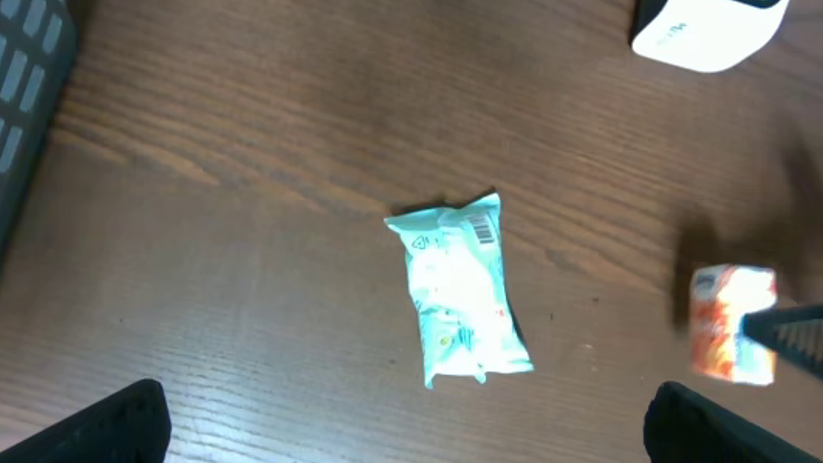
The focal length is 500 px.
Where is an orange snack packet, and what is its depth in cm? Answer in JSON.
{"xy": [732, 291], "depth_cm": 33.9}
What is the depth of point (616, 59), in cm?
39.9
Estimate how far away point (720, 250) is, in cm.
40.8
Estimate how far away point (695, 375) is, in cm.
39.8
